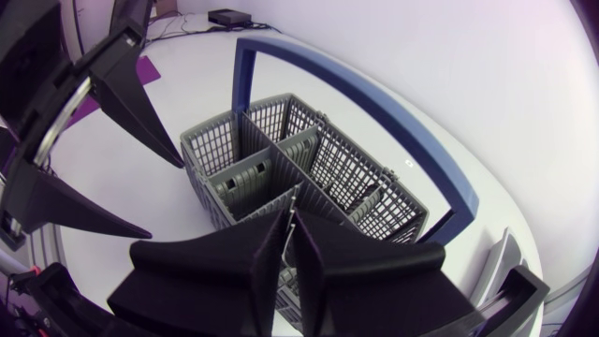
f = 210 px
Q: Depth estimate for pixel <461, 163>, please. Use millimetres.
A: 421 mm.
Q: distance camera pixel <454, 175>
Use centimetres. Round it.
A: 8 cm.
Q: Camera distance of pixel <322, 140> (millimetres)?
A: 249 mm.
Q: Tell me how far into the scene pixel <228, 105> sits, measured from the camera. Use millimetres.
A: 421 mm.
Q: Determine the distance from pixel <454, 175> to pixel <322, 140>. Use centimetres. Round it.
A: 18 cm.
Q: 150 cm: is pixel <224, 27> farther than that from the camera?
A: No.
